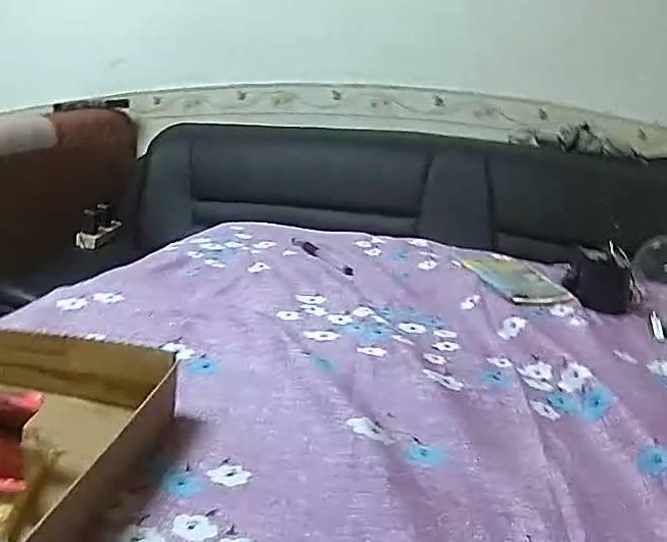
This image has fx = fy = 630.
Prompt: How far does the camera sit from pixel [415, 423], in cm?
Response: 36.2

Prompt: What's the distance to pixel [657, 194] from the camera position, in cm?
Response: 148.3

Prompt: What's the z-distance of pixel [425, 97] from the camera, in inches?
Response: 70.2

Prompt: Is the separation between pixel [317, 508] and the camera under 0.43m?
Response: yes

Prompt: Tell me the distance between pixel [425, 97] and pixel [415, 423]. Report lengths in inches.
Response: 61.4

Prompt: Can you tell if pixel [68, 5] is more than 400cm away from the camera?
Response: no

